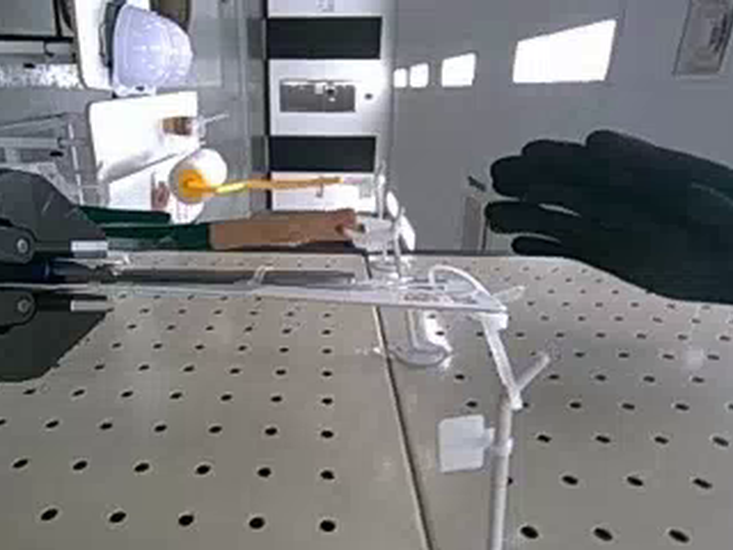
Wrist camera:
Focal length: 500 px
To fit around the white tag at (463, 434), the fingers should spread 15 millimetres.
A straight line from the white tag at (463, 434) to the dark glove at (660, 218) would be 200 millimetres long.
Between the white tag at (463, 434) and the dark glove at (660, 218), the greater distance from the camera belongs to the dark glove.
